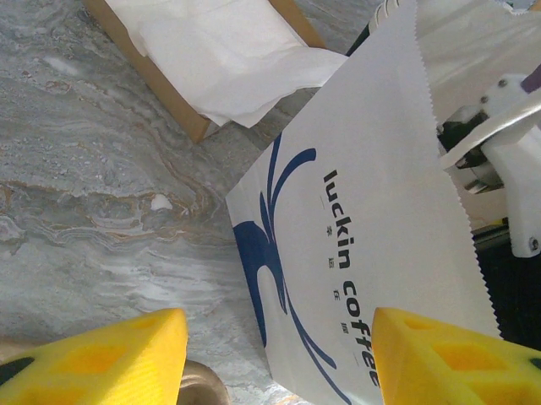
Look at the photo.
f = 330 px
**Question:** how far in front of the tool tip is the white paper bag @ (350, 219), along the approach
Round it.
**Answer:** 4 in

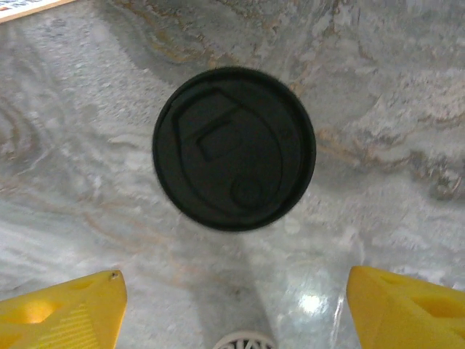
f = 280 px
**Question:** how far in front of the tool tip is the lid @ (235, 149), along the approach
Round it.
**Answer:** 3 in

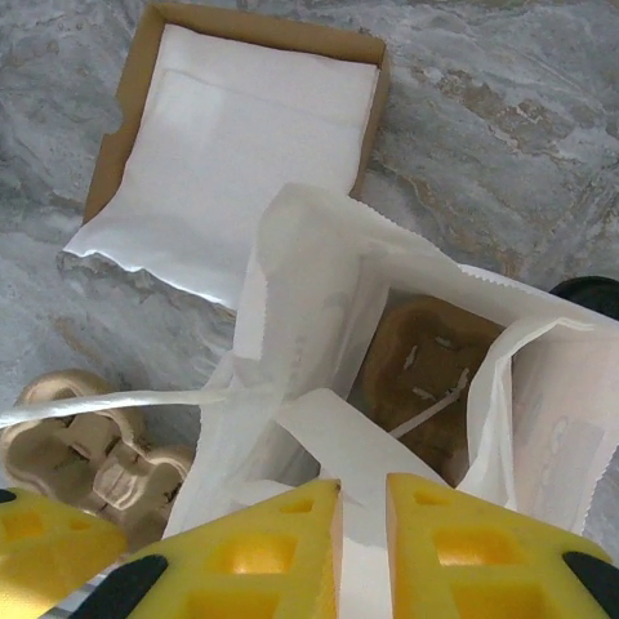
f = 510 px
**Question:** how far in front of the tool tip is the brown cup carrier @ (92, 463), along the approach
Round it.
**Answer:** 11 in

